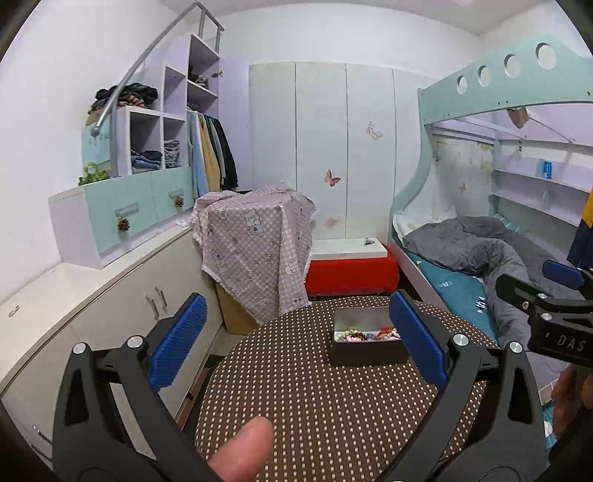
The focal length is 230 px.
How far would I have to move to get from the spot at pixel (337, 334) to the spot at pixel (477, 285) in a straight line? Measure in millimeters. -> 1040
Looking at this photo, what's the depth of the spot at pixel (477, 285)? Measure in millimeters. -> 936
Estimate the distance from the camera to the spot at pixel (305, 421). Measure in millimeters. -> 244
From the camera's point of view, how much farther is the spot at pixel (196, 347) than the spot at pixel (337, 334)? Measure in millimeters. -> 574
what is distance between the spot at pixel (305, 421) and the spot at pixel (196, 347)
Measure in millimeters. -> 981
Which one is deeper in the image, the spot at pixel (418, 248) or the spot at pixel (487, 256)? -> spot at pixel (418, 248)
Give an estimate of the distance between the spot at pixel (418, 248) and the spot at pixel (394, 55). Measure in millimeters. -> 1590
